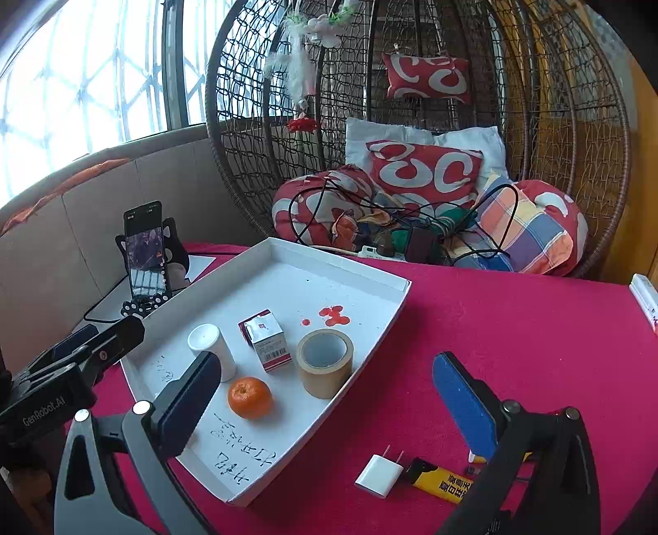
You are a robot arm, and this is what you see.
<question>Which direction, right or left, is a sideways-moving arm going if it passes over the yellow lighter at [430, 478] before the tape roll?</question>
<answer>Left.</answer>
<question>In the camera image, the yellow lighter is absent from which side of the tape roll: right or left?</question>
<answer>Left.</answer>
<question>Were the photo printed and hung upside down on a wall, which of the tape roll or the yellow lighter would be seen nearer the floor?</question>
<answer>The tape roll.</answer>
